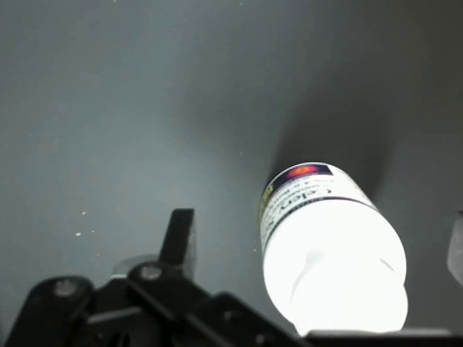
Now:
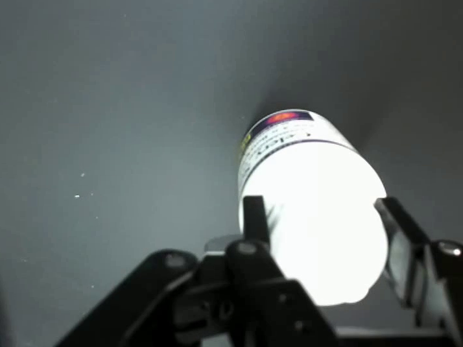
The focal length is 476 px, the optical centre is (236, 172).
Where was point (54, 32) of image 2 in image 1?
[55, 75]
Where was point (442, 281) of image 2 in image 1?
on the gripper
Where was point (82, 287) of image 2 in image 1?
hidden
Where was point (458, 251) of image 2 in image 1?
on the gripper
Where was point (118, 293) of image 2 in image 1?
on the gripper
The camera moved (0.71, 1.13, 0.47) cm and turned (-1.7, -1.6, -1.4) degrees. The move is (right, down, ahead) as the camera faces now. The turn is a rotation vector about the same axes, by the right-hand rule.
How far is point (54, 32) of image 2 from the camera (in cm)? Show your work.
Same point in image 1: (55, 75)
Lens distortion: small
With the camera's turn undone = (55, 75) rotated by (1.7, 1.6, 1.4) degrees = (71, 57)
Disparity in y = 57 - 32 = 25 px
Pixels from centre = 57 - 172 = -115 px
Depth = (focal length * move down - pixels from centre * move ahead) / disparity = (476 * 1.13 - (-115) * 0.47) / 25 = (537.88 - (-54.05)) / 25 = 591.93 / 25 = 23.7 cm
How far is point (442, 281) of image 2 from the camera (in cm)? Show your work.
Same point in image 1: it moves with the camera, so can't triangulate
Depth by eye: about 10.6 cm
